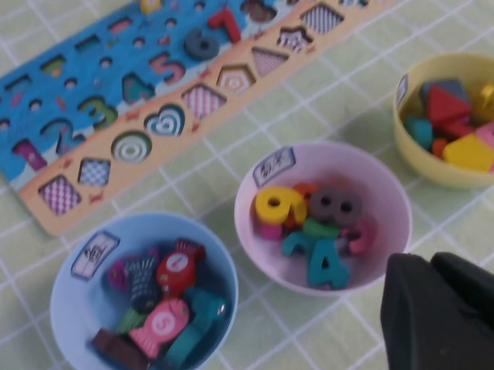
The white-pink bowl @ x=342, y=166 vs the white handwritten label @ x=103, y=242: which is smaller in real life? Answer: the white handwritten label
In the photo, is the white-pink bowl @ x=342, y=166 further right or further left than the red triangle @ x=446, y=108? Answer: left
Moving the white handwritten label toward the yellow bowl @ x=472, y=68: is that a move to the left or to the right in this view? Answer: right
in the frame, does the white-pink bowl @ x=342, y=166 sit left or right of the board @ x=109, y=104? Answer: right
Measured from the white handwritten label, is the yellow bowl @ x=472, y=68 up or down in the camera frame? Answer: up
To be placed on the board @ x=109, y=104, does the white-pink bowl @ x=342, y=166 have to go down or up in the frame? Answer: up
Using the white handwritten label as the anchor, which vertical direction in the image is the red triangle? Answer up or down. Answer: up
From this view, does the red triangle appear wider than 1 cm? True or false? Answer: true
